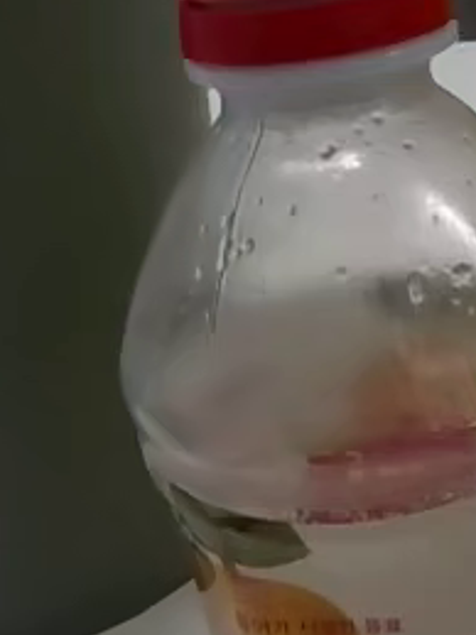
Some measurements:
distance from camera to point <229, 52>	112 millimetres
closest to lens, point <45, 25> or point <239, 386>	Point <239, 386>
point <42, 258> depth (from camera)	246 millimetres
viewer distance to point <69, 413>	265 millimetres
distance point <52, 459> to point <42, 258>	57 millimetres
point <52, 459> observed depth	269 millimetres
